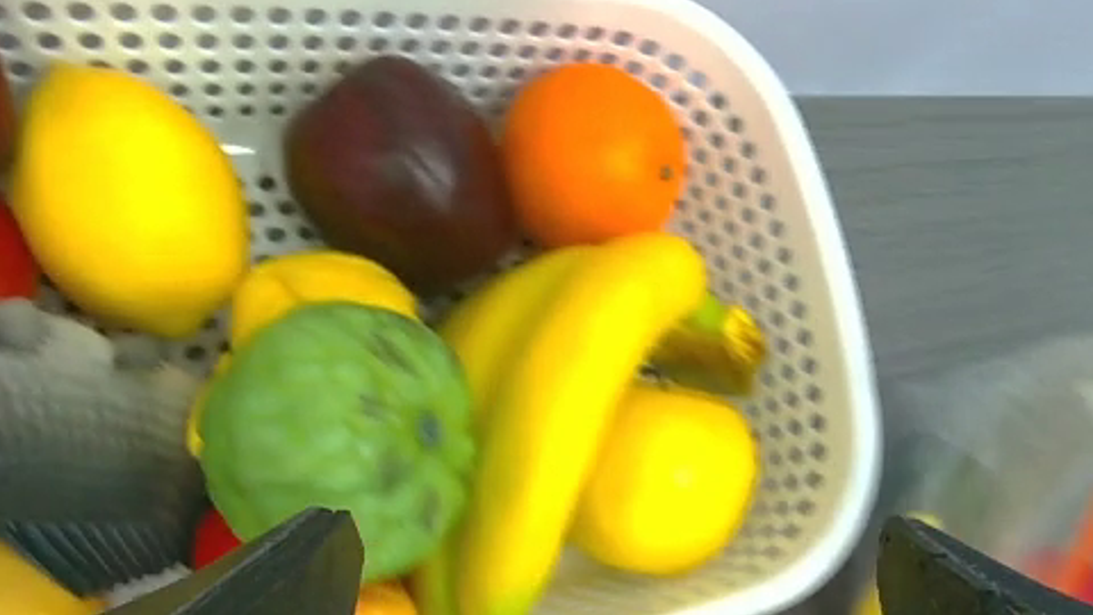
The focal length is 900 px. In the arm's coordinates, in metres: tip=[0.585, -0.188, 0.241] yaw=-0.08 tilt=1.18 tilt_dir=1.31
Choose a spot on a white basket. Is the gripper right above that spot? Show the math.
White basket: pixel (240, 30)
Spot straight below the gripper: (435, 596)
Gap right in the picture ≈ -0.074 m
Gap up in the picture ≈ 0.185 m
Picture right, in the arm's axes = (cos(yaw), sin(yaw)) = (cos(-0.08), sin(-0.08)) = (0.997, -0.080)
Picture up, in the arm's axes = (-sin(yaw), cos(yaw)) = (0.080, 0.997)
Move = gap right × picture right + gap up × picture up = -0.074 × (0.997, -0.080) + 0.185 × (0.080, 0.997) = (-0.059, 0.190) m
New position = tip + move = (0.585, -0.188) + (-0.059, 0.190) = (0.526, 0.002) m
Distance to move = √((-0.059)² + 0.190²) = 0.199 m
Lined up (within 0.02 m)? 0.199 ≥ 0.02, so no
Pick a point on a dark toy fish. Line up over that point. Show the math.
Dark toy fish: pixel (44, 424)
Spot straight below the gripper: (435, 596)
Gap right in the picture ≈ -0.108 m
Gap up in the picture ≈ 0.042 m
Picture right, in the arm's axes = (cos(yaw), sin(yaw)) = (cos(-0.08), sin(-0.08)) = (0.997, -0.080)
Picture up, in the arm's axes = (-sin(yaw), cos(yaw)) = (0.080, 0.997)
Move = gap right × picture right + gap up × picture up = -0.108 × (0.997, -0.080) + 0.042 × (0.080, 0.997) = (-0.104, 0.051) m
New position = tip + move = (0.585, -0.188) + (-0.104, 0.051) = (0.481, -0.137) m
Distance to move = √((-0.104)² + 0.051²) = 0.116 m
Lined up before moving (within 0.02 m)? 0.116 ≥ 0.02, so no
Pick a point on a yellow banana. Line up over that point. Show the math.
Yellow banana: pixel (629, 288)
Spot straight below the gripper: (435, 596)
Gap right in the picture ≈ 0.049 m
Gap up in the picture ≈ 0.095 m
Picture right, in the arm's axes = (cos(yaw), sin(yaw)) = (cos(-0.08), sin(-0.08)) = (0.997, -0.080)
Picture up, in the arm's axes = (-sin(yaw), cos(yaw)) = (0.080, 0.997)
Move = gap right × picture right + gap up × picture up = 0.049 × (0.997, -0.080) + 0.095 × (0.080, 0.997) = (0.056, 0.091) m
New position = tip + move = (0.585, -0.188) + (0.056, 0.091) = (0.641, -0.097) m
Distance to move = √(0.056² + 0.091²) = 0.107 m
Lined up before moving (within 0.02 m)? 0.107 ≥ 0.02, so no
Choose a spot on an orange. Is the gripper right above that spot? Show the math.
Orange: pixel (590, 144)
Spot straight below the gripper: (435, 596)
Gap right in the picture ≈ 0.048 m
Gap up in the picture ≈ 0.165 m
Picture right, in the arm's axes = (cos(yaw), sin(yaw)) = (cos(-0.08), sin(-0.08)) = (0.997, -0.080)
Picture up, in the arm's axes = (-sin(yaw), cos(yaw)) = (0.080, 0.997)
Move = gap right × picture right + gap up × picture up = 0.048 × (0.997, -0.080) + 0.165 × (0.080, 0.997) = (0.061, 0.161) m
New position = tip + move = (0.585, -0.188) + (0.061, 0.161) = (0.646, -0.027) m
Distance to move = √(0.061² + 0.161²) = 0.172 m
Lined up (within 0.02 m)? 0.172 ≥ 0.02, so no
